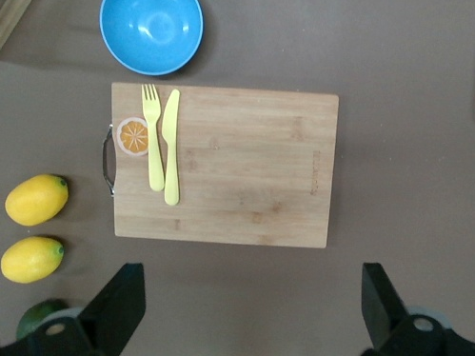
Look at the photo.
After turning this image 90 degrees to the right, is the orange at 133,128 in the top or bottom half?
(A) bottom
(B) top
B
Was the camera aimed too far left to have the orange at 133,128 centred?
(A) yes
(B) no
B
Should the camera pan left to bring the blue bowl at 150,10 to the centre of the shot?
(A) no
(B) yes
B
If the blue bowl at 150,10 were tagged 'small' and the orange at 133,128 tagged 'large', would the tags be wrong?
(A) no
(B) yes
B
